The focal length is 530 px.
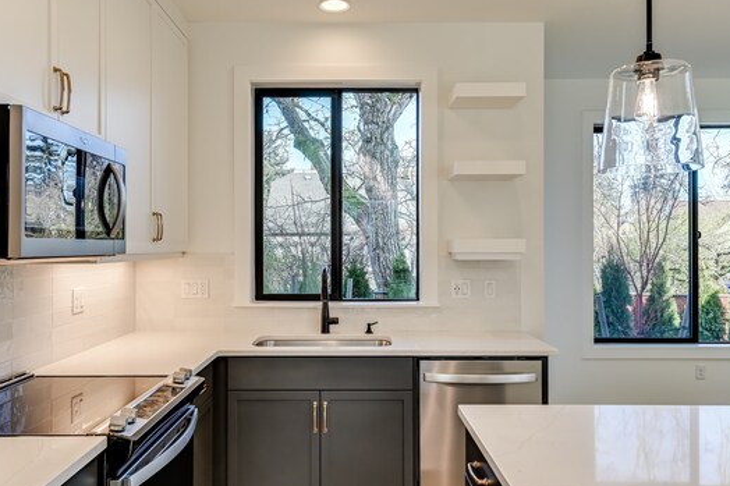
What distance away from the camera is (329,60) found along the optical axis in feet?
9.82

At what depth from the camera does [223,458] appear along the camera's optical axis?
2.49m

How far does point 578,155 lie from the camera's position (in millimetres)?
3893

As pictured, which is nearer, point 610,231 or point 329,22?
point 329,22

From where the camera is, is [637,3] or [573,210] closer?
[637,3]

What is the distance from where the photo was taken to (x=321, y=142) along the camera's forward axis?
315cm

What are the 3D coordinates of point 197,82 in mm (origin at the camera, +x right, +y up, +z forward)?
(-951, 906, 2975)

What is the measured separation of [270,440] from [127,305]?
109cm

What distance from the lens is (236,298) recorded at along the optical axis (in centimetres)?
298

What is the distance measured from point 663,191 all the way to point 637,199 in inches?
7.9

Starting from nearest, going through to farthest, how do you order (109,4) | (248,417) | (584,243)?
(109,4), (248,417), (584,243)

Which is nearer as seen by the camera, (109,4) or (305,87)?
(109,4)

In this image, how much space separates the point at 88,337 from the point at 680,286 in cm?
390

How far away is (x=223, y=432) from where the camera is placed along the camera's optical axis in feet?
8.13

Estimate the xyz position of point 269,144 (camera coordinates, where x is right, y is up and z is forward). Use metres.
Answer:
(-0.57, 0.59, 3.13)

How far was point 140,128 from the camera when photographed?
2259 mm

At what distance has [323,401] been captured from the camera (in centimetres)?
251

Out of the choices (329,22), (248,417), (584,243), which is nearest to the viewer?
(248,417)

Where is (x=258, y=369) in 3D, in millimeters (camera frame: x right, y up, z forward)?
(-501, -593, 2495)

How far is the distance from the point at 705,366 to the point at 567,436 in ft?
10.5

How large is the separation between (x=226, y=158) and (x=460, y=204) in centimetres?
135

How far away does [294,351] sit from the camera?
2478mm

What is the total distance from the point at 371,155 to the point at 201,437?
1.79 metres
